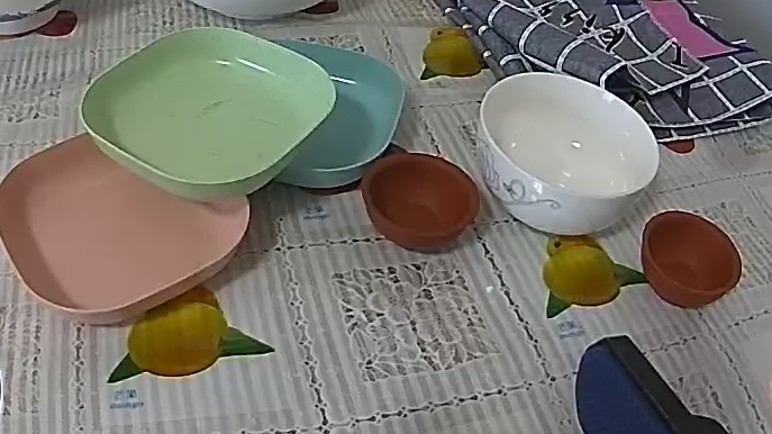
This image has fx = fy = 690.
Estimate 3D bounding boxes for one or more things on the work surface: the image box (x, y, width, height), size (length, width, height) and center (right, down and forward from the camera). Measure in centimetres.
- small brown bowl: [361, 152, 118, 99], [6.9, 6.5, 2.7], [2.1, -0.4, 43.0] cm

